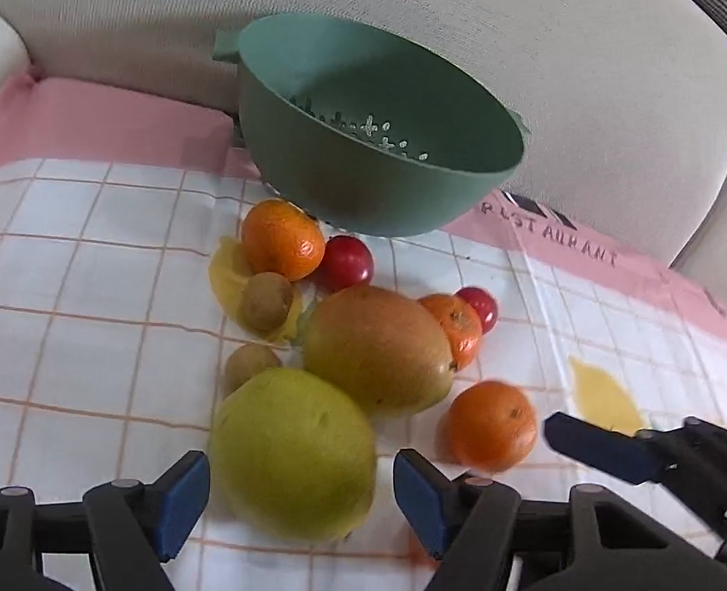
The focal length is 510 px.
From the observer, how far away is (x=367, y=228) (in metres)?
0.294

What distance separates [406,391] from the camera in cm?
21.6

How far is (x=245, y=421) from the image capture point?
0.564 ft

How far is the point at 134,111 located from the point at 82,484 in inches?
10.81

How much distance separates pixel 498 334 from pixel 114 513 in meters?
0.268

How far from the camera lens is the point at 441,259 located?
33.7cm

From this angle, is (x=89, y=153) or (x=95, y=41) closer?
(x=89, y=153)

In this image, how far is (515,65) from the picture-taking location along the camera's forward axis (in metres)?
0.398

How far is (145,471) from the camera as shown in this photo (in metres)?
0.188

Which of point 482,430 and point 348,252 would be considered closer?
point 482,430

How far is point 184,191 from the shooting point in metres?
0.288

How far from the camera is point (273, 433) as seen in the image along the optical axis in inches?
6.63

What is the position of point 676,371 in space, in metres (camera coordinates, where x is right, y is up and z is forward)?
(0.285, -0.061, 0.394)

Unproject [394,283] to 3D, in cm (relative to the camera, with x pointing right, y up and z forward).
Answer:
(1.9, 0.7, 30.5)

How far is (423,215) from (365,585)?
7.61 inches

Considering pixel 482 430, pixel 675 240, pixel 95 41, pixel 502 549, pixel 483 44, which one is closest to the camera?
pixel 502 549

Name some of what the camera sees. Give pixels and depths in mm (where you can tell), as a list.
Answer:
- green colander (380, 150)
- reddish pear (376, 348): 214 mm
- checked cloth (25, 307): 209 mm
- green pear (294, 454): 166 mm

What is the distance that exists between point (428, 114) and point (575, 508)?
35.5 centimetres
